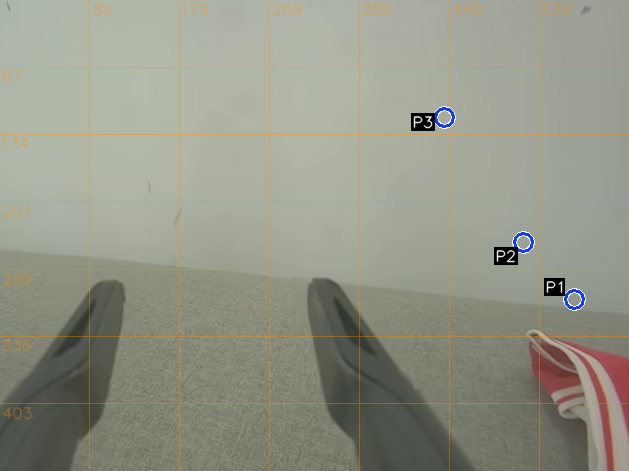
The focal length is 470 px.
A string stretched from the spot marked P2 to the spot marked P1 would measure 7.0 centimeters.
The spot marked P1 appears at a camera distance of 45.3 centimeters.
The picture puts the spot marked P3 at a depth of 44.3 centimeters.
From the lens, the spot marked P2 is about 45.0 centimeters away.
